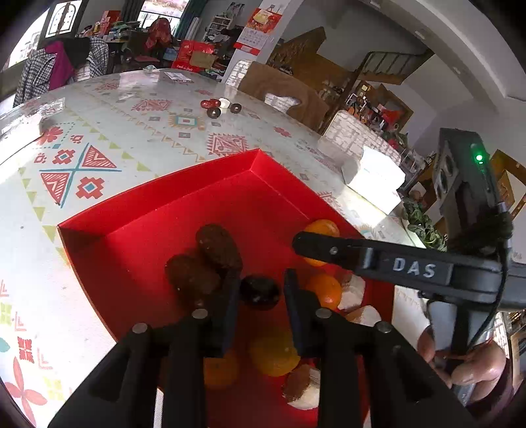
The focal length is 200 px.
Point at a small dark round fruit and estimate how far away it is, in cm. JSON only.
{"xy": [259, 292], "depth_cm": 11.1}
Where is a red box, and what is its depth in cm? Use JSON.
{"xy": [157, 211], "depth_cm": 15.6}
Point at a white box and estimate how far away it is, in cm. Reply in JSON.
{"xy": [374, 177], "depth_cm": 36.9}
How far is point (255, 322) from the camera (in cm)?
13.3
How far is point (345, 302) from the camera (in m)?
0.159
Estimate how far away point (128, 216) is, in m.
0.132
